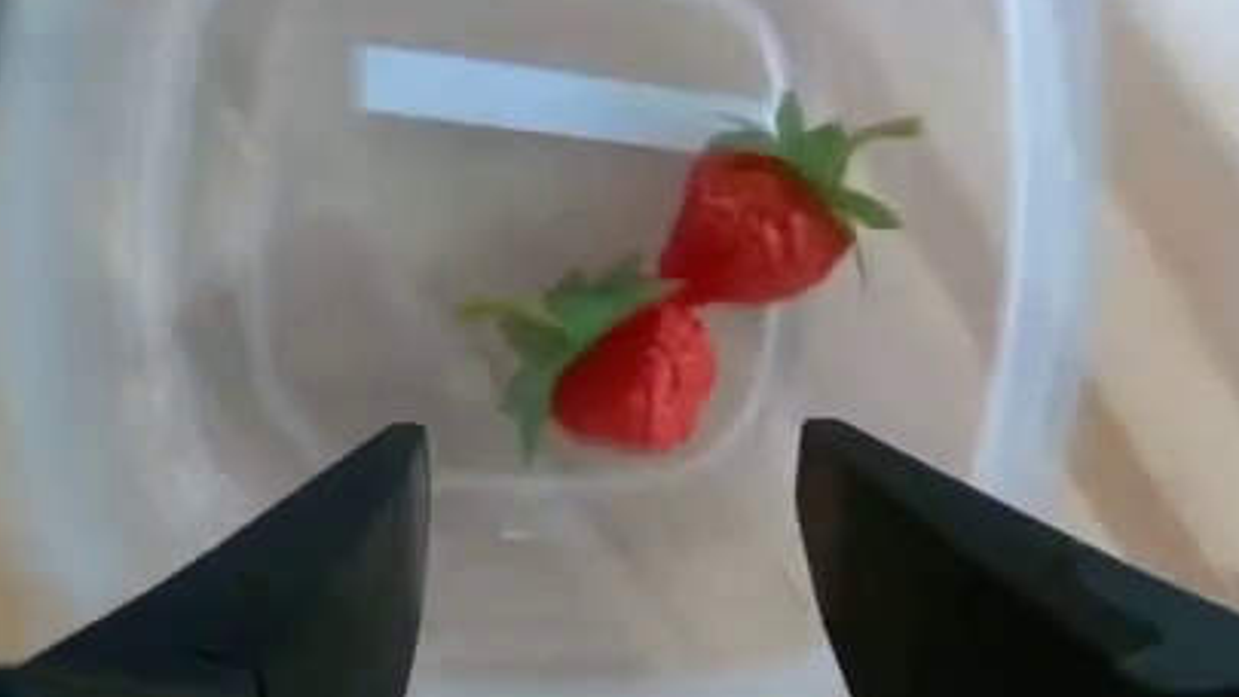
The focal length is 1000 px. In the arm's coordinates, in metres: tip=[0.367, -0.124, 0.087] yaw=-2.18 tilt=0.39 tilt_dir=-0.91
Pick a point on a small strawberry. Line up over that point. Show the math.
Small strawberry: at (613, 340)
Spot straight below the gripper: (533, 400)
Offset right in the image ≈ 0.014 m
Offset up in the image ≈ 0.012 m
Image right, in the arm's axes = (cos(yaw), sin(yaw)) = (cos(-2.18), sin(-2.18)) = (-0.572, -0.820)
Image up, in the arm's axes = (-sin(yaw), cos(yaw)) = (0.820, -0.572)
Move = offset right * image right + offset up * image up = 0.014 * (-0.572, -0.820) + 0.012 * (0.820, -0.572) = (0.002, -0.018) m
New position = tip + move = (0.367, -0.124) + (0.002, -0.018) = (0.369, -0.142) m
Length of the move = sqrt(0.002^2 + (-0.018)^2) = 0.018 m
Lined up before moving (within 0.02 m)? 0.018 < 0.02, so yes
